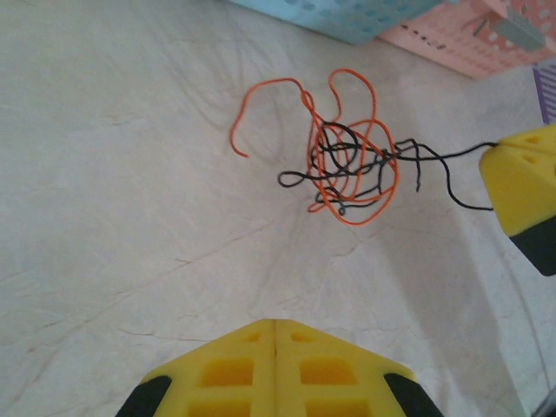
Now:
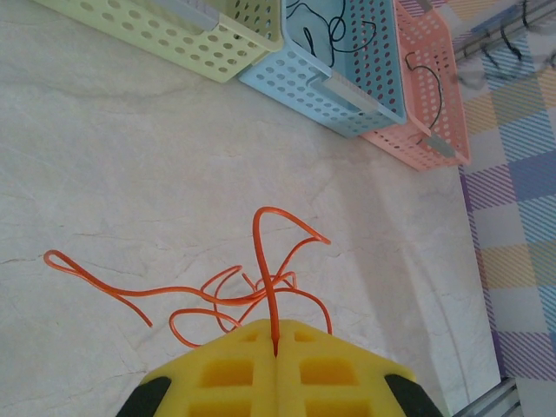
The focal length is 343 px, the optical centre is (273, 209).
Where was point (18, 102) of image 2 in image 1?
out of view
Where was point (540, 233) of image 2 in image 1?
out of view
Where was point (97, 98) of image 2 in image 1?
out of view
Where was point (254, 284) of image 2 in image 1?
hidden
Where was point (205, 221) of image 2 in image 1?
[74, 269]
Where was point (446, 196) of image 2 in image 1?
[516, 109]
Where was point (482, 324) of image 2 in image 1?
out of view
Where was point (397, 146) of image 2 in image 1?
[442, 45]
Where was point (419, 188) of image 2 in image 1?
[476, 105]
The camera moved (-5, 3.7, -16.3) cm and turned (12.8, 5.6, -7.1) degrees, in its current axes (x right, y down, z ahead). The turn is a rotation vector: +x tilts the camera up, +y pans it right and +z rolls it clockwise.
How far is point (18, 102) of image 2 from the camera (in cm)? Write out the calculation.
Match in image 1: out of view, so can't triangulate
Estimated depth: about 22.6 cm
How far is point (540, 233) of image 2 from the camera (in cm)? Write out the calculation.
Match in image 1: out of view, so can't triangulate
Estimated depth: about 67.7 cm
